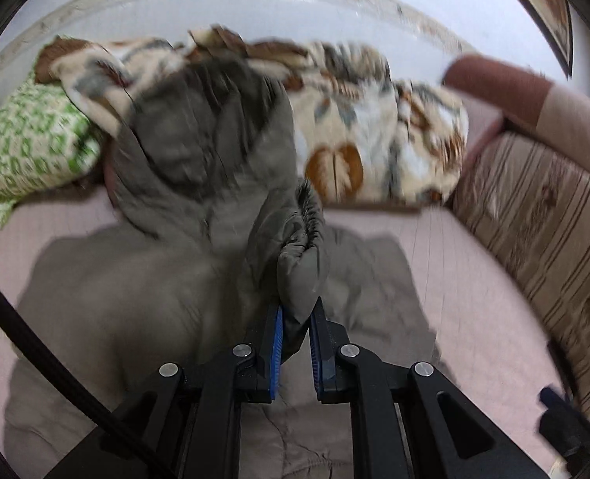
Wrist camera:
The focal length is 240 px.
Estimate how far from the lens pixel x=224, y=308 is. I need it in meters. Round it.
Approximately 0.24 m.
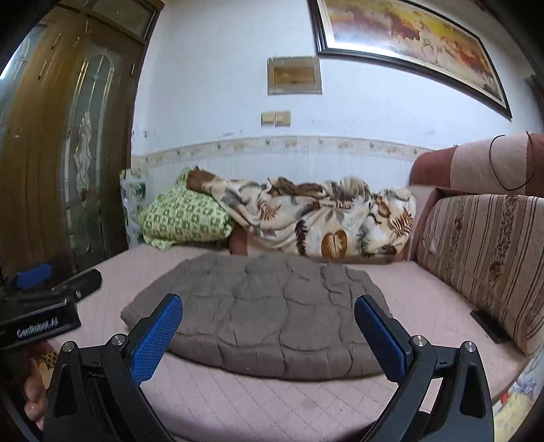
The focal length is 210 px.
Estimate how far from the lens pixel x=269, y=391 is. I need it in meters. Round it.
Approximately 0.26 m.
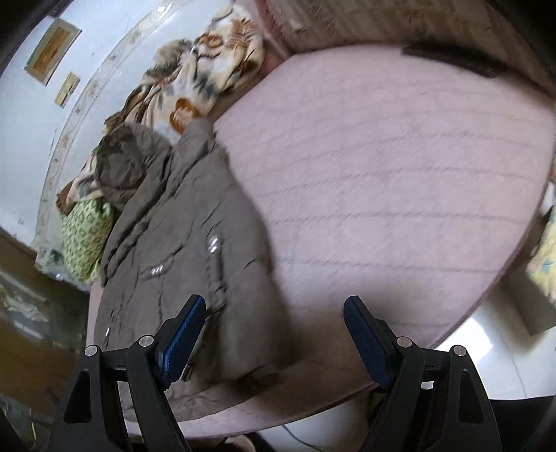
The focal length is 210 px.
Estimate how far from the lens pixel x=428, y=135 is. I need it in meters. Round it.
Approximately 0.12 m.
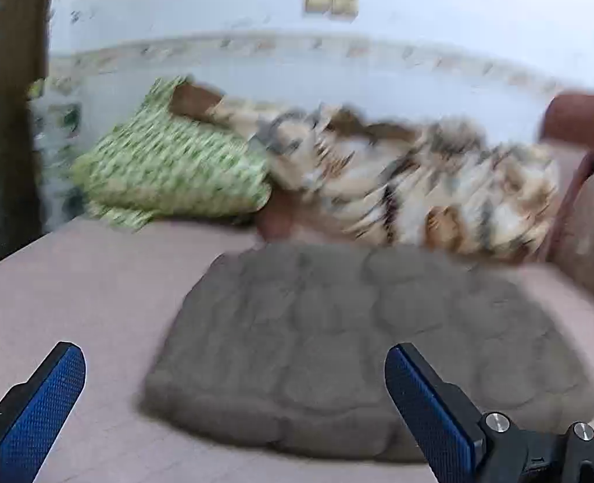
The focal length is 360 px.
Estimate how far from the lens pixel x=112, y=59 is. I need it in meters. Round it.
Approximately 1.06 m.
